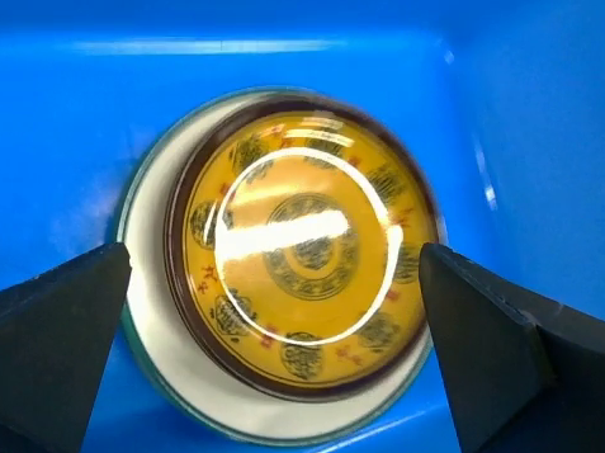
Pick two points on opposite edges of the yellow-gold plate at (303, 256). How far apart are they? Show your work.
Real size ≈ 14.7 cm
Edges: (275, 394), (322, 99)
Size in pixels = √((322 - 275)² + (394 - 99)²) = 299 px
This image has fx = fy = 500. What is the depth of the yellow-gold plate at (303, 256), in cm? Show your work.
Depth = focal length · real size / size in pixels = 500 · 14.7 / 299 = 24.6 cm
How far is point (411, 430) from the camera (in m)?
0.28
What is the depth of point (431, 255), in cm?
13.9
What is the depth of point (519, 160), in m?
0.33
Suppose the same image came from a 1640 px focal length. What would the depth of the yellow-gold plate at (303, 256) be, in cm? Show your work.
Depth = focal length · real size / size in pixels = 1640 · 14.7 / 299 = 80.6 cm
